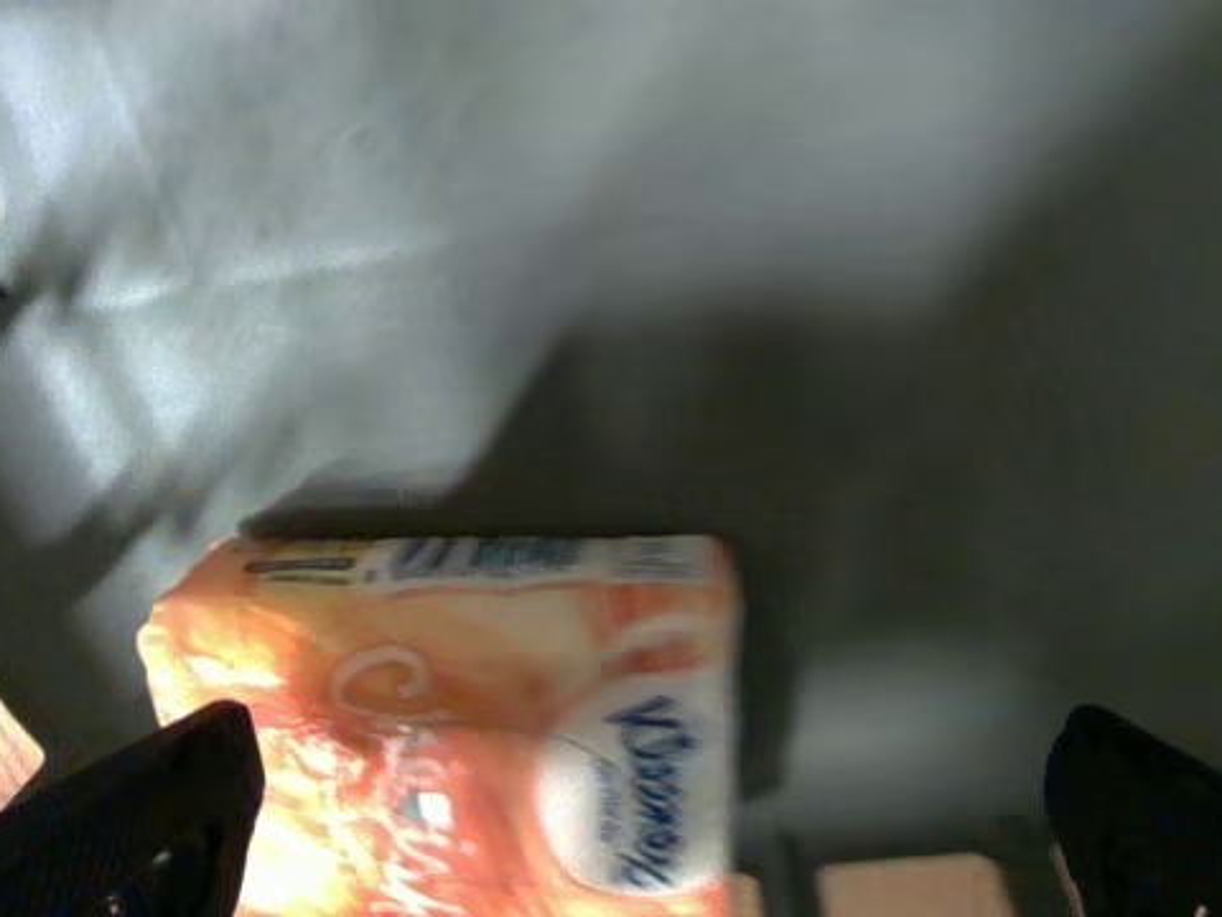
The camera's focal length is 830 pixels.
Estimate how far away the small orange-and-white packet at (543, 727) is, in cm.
10.6
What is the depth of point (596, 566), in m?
0.107
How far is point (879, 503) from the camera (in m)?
0.115
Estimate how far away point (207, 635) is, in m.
0.105
